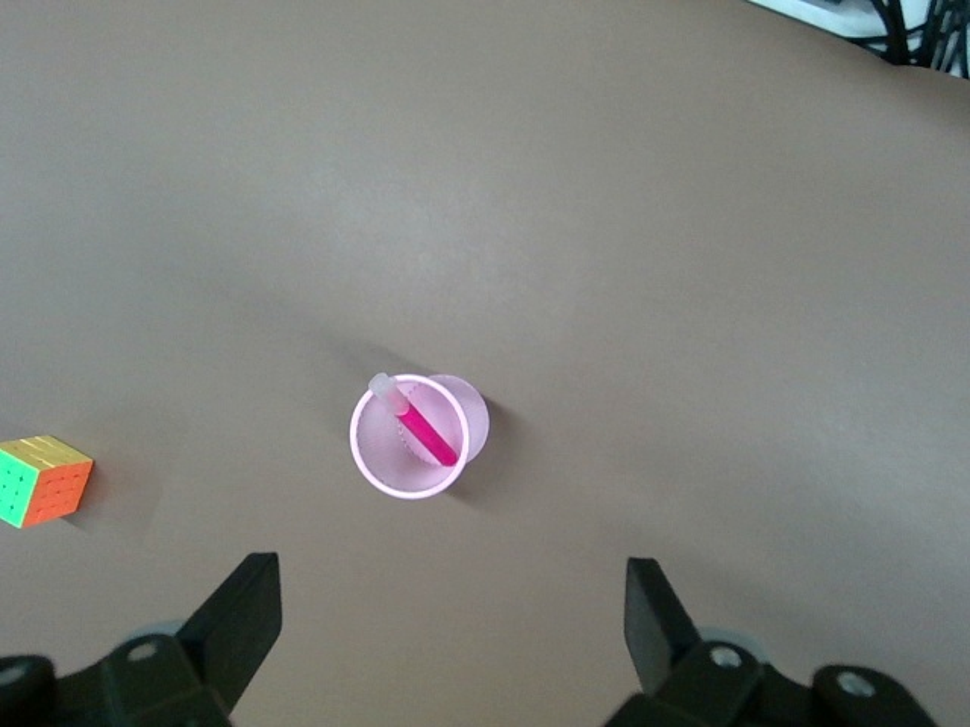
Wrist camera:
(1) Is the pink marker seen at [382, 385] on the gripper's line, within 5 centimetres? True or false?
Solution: false
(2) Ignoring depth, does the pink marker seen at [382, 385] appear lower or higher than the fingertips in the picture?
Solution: The pink marker seen at [382, 385] is higher in the picture.
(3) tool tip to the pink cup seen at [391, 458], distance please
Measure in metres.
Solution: 0.32 metres from the fingertips.
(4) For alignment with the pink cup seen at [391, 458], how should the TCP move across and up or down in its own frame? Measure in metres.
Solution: Move the gripper 0.07 metres left and 0.04 metres down.
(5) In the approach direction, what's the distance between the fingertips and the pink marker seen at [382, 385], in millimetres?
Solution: I'd say 246 millimetres.
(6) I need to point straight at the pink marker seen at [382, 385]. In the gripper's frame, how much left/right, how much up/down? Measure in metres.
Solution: Shift 0.06 metres left and 0.03 metres up.
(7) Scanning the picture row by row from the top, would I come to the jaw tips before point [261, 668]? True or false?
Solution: True.
